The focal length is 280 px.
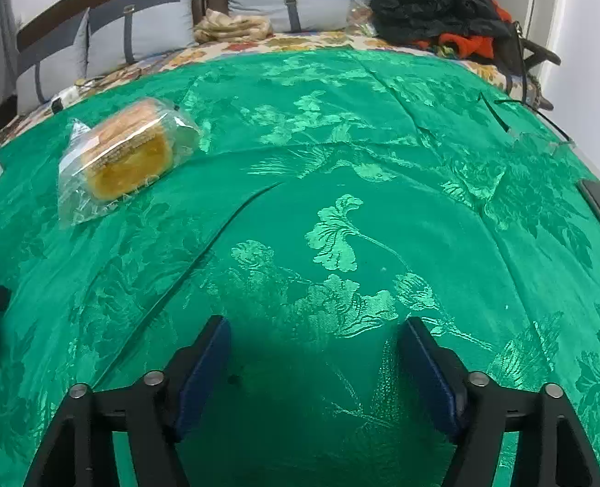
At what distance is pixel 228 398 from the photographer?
0.101 metres

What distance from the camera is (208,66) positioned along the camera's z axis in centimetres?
39.1

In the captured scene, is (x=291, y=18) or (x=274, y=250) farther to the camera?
(x=291, y=18)

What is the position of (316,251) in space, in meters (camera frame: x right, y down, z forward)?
(0.008, 0.004, 0.144)

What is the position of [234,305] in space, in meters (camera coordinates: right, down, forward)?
(-0.031, 0.029, 0.127)

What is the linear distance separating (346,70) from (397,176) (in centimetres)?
24.7

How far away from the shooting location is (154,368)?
0.352ft

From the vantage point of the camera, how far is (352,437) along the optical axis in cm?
8.9

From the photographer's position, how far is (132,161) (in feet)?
0.533

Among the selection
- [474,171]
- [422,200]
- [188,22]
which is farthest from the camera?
[188,22]

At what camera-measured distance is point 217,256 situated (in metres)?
0.145

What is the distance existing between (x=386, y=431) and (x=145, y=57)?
135.3 cm

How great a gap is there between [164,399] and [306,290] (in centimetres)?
8.2

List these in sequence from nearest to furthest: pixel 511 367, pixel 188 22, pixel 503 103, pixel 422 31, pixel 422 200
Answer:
pixel 511 367
pixel 422 200
pixel 503 103
pixel 422 31
pixel 188 22

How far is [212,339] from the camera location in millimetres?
91

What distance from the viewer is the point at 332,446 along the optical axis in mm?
87

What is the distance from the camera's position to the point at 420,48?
0.766 metres

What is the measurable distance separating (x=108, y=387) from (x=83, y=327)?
0.041 meters

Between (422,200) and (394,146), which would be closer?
(422,200)

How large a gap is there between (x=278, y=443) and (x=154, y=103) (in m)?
0.237

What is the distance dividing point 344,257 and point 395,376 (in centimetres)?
6.3

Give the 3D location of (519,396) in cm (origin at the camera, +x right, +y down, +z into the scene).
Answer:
(6.3, 4.5, 5.5)

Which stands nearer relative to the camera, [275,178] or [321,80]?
[275,178]
